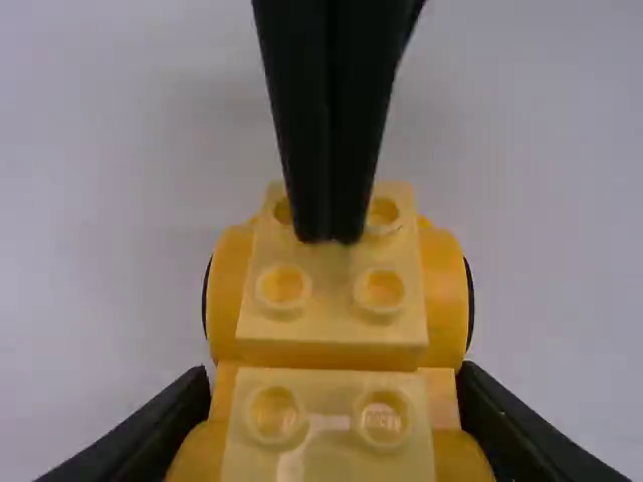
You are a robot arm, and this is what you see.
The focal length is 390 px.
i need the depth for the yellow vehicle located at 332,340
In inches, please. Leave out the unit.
2.5
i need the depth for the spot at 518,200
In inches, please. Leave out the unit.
5.3
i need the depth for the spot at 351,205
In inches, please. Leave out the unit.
2.4
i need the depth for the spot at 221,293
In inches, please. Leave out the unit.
3.2
